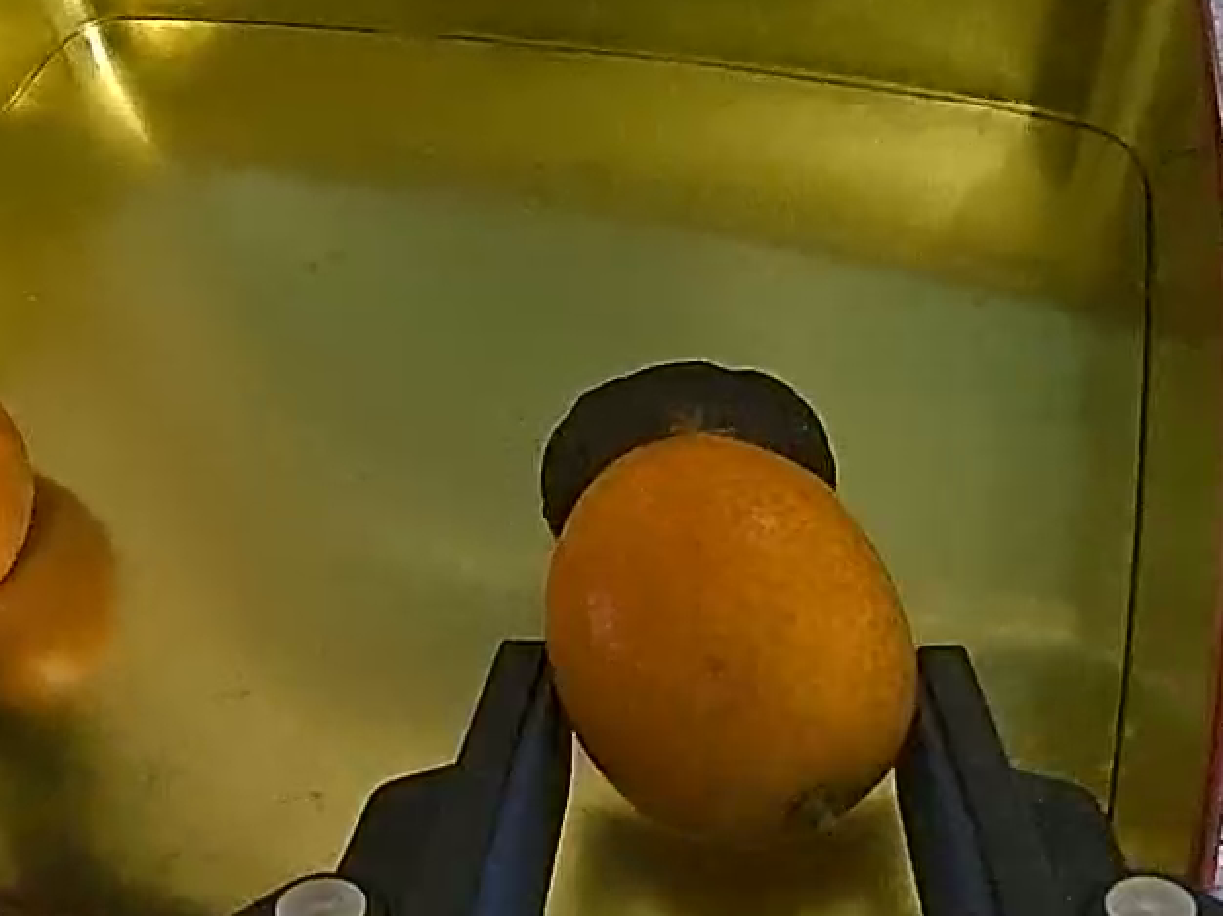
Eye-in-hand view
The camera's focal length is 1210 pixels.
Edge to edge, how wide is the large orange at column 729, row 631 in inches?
1.2 in.
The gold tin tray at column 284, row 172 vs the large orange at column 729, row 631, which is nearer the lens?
The large orange.
